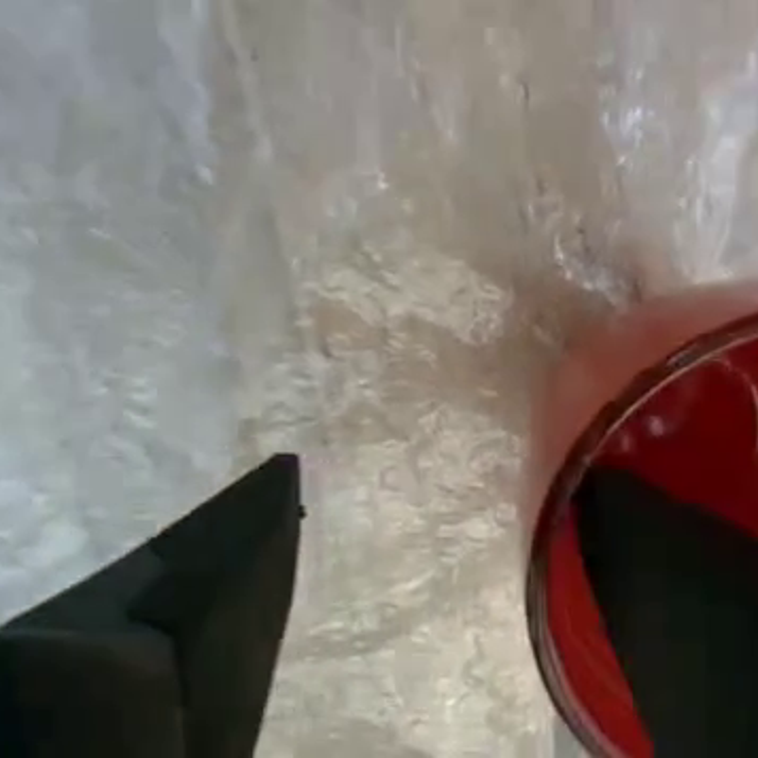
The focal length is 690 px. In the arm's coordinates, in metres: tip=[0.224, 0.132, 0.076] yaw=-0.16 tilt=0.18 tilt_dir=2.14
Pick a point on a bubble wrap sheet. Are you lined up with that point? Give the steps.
Bubble wrap sheet: at (209, 230)
Where the gripper would land: (470, 373)
Gap right in the picture: about -0.072 m
Gap up in the picture: about 0.040 m
Picture right, in the arm's axes = (cos(yaw), sin(yaw)) = (cos(-0.16), sin(-0.16)) = (0.987, -0.159)
Picture up, in the arm's axes = (-sin(yaw), cos(yaw)) = (0.159, 0.987)
Move = gap right * picture right + gap up * picture up = -0.072 * (0.987, -0.159) + 0.040 * (0.159, 0.987) = (-0.065, 0.051) m
New position = tip + move = (0.224, 0.132) + (-0.065, 0.051) = (0.159, 0.183) m
Distance to move = sqrt((-0.065)^2 + 0.051^2) = 0.083 m
Lined up (within 0.02 m)? 0.083 >= 0.02, so no
